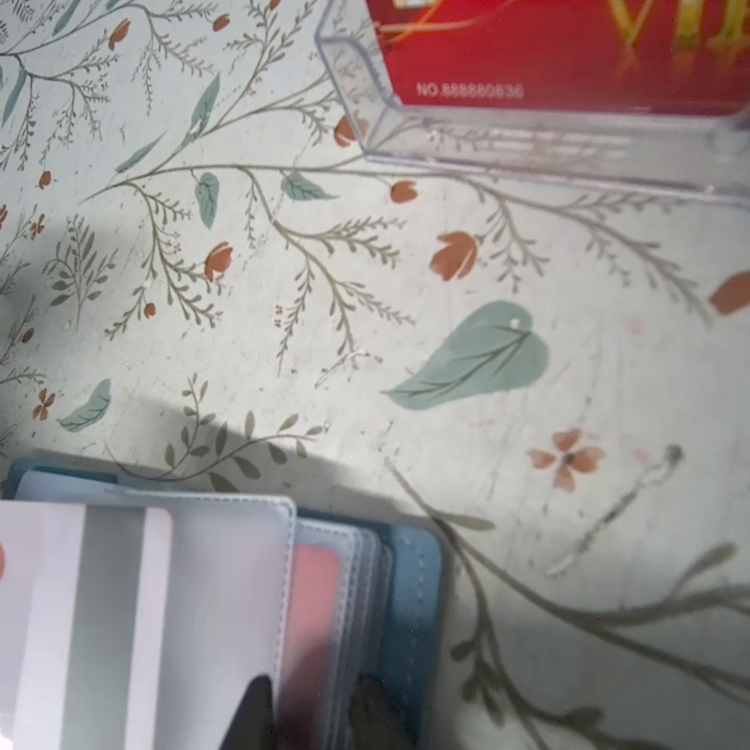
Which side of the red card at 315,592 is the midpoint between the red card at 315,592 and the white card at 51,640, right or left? Left
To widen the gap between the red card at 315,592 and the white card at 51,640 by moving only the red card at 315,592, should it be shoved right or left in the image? Right
